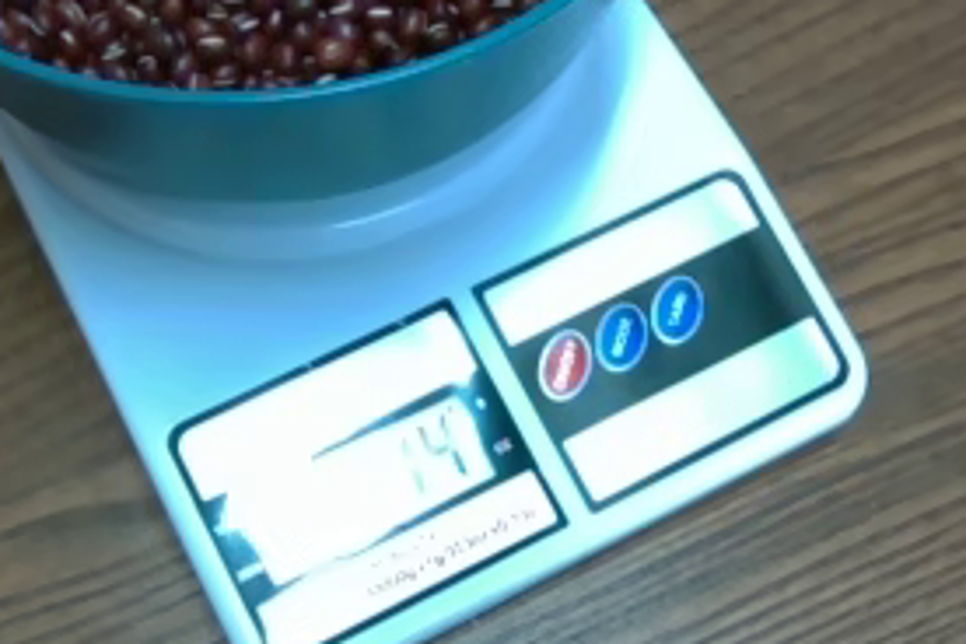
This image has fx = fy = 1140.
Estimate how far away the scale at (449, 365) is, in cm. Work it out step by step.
True span: about 15.1 cm
Edge pixels: (123, 411), (718, 114)
Span in pixels = sqrt((718 - 123)^2 + (411 - 114)^2) = 665 px
Distance = focal length * true span / span in pixels = 1140 * 15.1 / 665 = 25.9 cm
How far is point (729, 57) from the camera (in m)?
0.29
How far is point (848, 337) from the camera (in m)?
0.25
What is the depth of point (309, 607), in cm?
23.4
